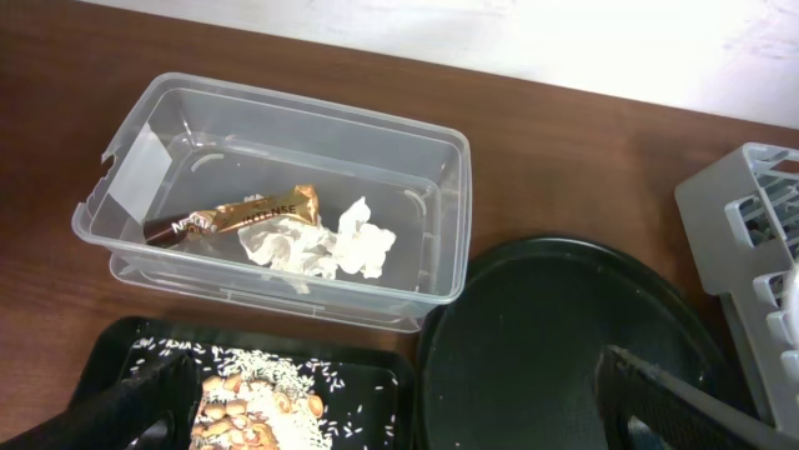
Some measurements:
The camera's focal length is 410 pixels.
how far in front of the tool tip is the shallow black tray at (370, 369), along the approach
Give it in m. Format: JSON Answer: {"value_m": 0.222}
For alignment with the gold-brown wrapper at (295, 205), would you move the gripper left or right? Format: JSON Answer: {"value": "left"}
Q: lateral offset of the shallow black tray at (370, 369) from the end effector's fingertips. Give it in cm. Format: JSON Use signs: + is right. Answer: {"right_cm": -2.9}
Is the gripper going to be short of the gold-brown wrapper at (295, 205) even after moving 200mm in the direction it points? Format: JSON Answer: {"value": true}
